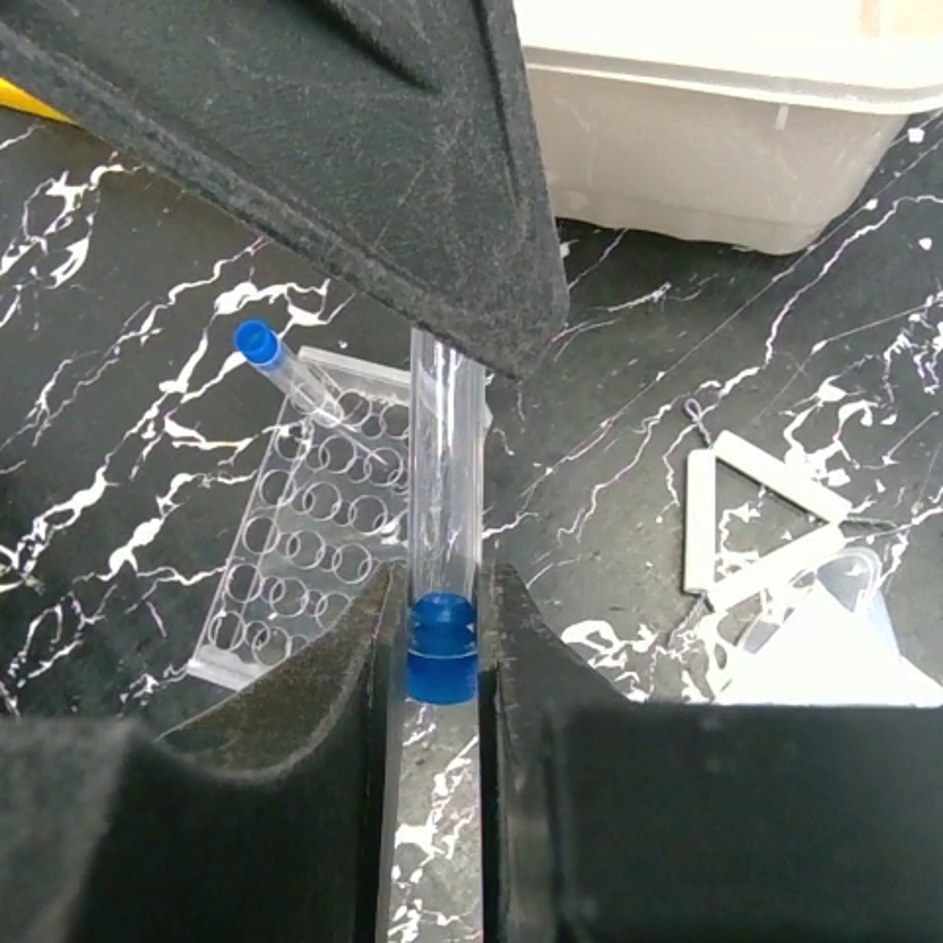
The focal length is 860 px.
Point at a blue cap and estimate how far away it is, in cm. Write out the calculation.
Position in the image: (443, 653)
Endpoints: (442, 594), (442, 704)
Size in the image = 704 − 594 = 110 px
Real size ≈ 1.9 cm
Distance from the camera = focal length × real size ÷ size in the image = 860 × 1.9 ÷ 110 = 14.9 cm
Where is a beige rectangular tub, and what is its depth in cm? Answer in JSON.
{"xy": [755, 136], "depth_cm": 24.8}
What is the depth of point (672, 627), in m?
0.325
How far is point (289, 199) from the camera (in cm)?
9.1
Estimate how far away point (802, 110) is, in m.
0.228
